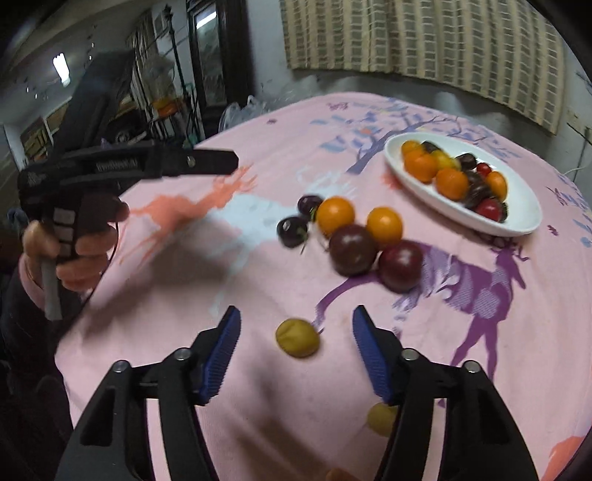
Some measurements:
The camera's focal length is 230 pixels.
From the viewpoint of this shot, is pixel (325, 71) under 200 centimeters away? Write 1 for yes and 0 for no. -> 1
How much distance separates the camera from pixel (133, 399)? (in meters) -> 0.049 meters.
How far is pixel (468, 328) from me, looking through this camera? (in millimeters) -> 135 millimeters.
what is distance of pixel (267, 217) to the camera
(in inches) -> 9.8 inches.
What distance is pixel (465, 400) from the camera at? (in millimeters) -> 46 millimeters.
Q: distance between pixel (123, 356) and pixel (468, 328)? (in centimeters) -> 29.5 centimeters.
